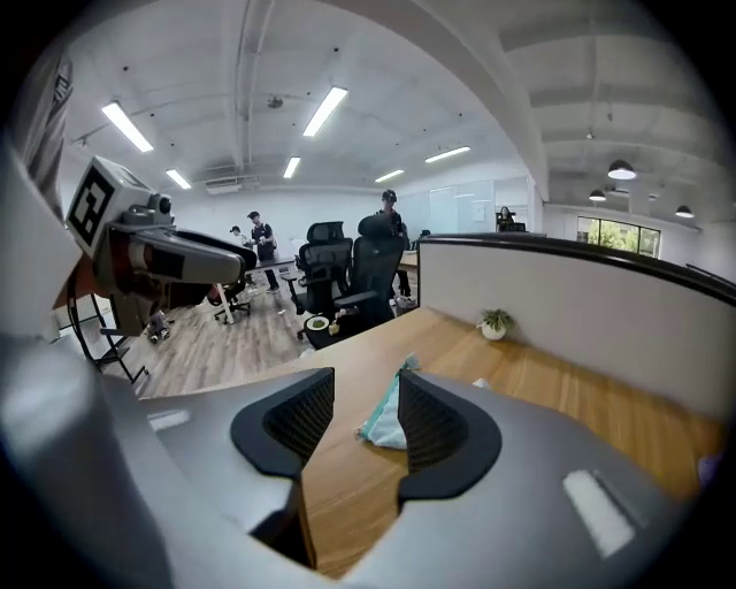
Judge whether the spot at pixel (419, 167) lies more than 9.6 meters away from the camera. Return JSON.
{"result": false}
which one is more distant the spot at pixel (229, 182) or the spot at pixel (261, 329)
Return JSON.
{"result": "spot at pixel (229, 182)"}
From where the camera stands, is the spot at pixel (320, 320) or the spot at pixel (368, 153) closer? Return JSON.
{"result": "spot at pixel (320, 320)"}
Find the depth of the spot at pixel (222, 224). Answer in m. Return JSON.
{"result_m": 4.02}
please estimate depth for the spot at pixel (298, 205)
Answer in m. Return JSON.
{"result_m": 5.05}
